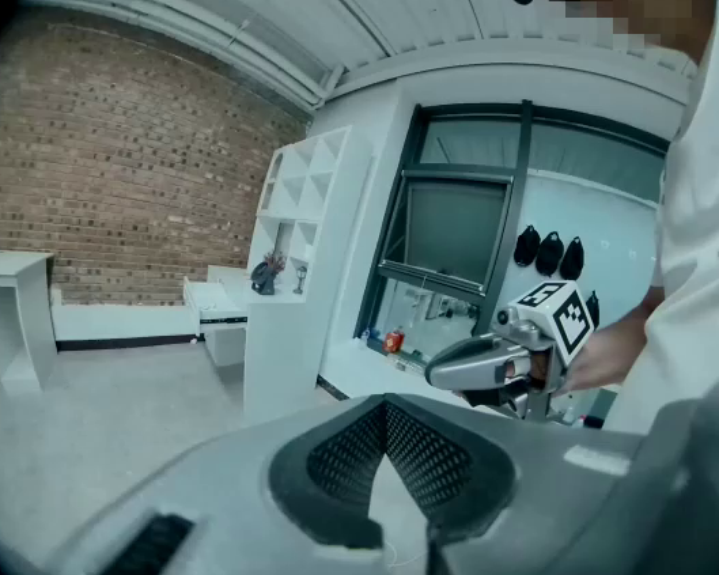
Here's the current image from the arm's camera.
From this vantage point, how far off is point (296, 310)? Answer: roughly 1.25 metres
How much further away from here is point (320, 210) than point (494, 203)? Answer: roughly 0.30 metres
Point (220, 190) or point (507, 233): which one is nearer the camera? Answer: point (507, 233)
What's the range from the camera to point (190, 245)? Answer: roughly 1.55 metres
